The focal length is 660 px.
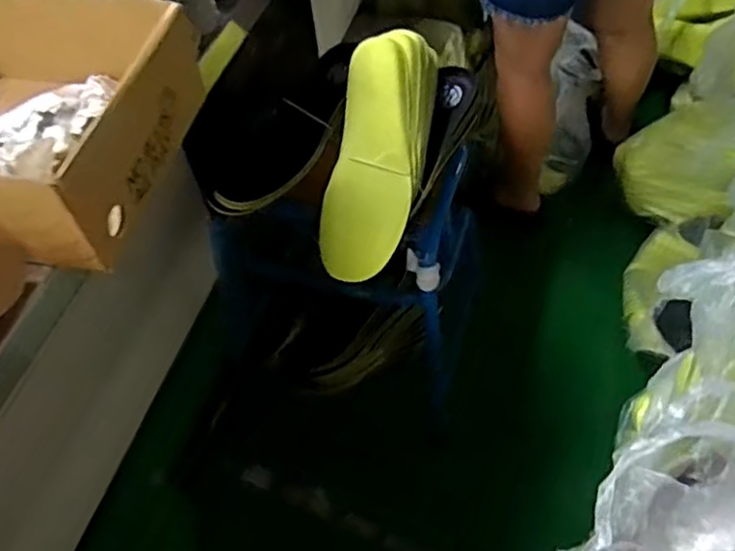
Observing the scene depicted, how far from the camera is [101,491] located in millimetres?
912

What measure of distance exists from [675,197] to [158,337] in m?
0.95

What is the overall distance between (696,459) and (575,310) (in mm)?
638

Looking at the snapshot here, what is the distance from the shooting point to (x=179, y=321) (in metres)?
0.98

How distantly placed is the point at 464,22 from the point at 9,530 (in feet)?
4.57

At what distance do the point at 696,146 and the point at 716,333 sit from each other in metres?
0.59

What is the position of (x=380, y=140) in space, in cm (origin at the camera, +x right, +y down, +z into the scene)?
(1.6, -16.1, 78.7)

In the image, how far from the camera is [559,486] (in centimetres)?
100.6

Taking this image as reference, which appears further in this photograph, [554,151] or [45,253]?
[554,151]

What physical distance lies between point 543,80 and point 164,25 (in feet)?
2.72

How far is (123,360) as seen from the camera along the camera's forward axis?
0.90 meters

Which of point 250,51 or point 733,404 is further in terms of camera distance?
point 250,51

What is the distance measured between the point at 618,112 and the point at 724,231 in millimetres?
434

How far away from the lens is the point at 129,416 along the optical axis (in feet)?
3.10

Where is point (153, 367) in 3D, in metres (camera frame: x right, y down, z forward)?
(-0.311, 0.134, 0.966)

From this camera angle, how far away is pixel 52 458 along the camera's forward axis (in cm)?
82.0

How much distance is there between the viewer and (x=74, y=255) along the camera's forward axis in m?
0.48

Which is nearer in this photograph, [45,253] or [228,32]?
[45,253]

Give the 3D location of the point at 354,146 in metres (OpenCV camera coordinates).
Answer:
(-0.015, -0.155, 0.802)

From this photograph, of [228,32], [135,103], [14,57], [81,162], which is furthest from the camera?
[228,32]

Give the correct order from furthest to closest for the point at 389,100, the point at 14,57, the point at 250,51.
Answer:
the point at 250,51 → the point at 389,100 → the point at 14,57

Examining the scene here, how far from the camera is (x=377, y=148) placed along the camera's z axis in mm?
786

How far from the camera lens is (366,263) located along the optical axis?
0.75 meters
